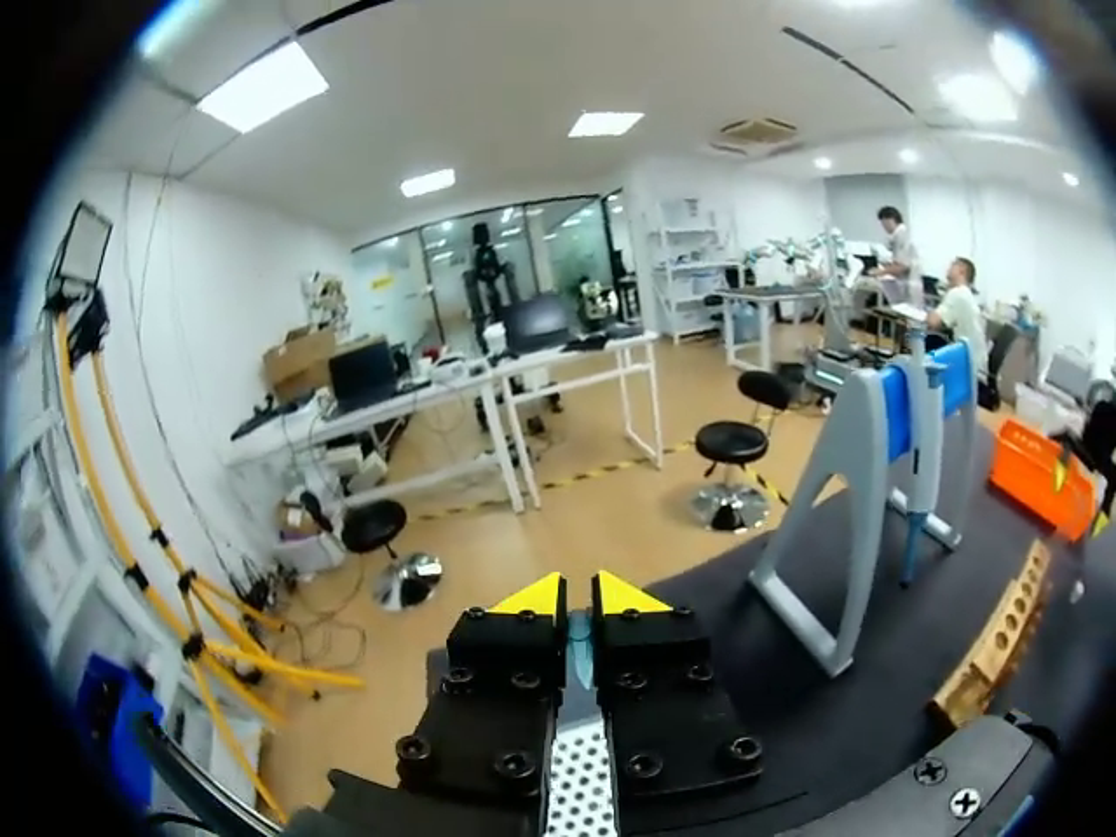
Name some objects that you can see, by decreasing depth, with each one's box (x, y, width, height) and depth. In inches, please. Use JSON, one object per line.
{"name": "black humanoid robot", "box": [464, 223, 56, 131], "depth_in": 112.1}
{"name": "white desk", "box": [710, 286, 115, 85], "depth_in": 100.8}
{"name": "cardboard box", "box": [263, 330, 74, 73], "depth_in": 83.8}
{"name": "black computer monitor", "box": [504, 293, 66, 63], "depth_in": 77.8}
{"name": "black computer monitor", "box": [330, 340, 68, 72], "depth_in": 63.2}
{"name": "black round stool", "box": [691, 371, 101, 163], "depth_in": 62.6}
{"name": "cardboard box", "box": [277, 502, 44, 39], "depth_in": 58.5}
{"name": "black round stool", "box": [340, 499, 103, 113], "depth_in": 57.3}
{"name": "white desk", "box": [223, 364, 300, 149], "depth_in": 53.5}
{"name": "grey plastic stand", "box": [748, 370, 228, 307], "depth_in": 8.2}

